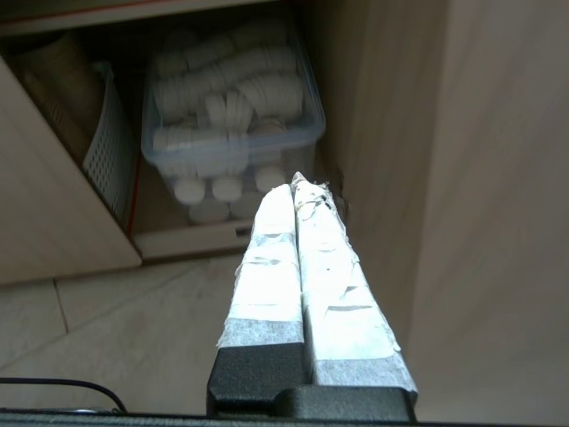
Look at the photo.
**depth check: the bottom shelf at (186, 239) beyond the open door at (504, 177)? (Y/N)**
Y

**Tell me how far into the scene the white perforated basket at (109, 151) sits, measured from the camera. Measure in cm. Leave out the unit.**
72.3

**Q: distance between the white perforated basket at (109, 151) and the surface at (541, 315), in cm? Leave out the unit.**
71.3

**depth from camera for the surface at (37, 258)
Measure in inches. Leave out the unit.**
27.3

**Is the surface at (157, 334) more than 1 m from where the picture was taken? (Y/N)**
N

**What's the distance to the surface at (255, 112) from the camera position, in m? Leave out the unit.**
0.694

